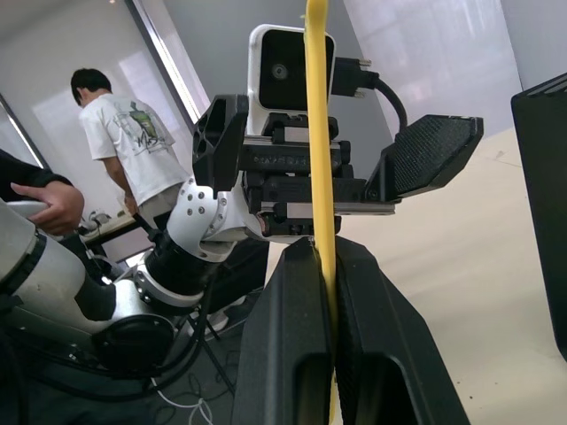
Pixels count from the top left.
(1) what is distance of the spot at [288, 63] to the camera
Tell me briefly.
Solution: Roughly 7.1 in from the viewpoint.
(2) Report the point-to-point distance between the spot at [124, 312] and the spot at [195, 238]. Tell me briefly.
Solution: Somewhere around 4.0 in.
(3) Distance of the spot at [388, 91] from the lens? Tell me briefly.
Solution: 8.2 in, roughly.
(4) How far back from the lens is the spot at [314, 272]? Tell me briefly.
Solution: That's 2.8 in.
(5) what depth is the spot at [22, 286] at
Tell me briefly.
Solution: Estimated at 9.7 in.
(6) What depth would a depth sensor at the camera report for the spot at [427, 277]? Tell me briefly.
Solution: The depth is 13.4 in.
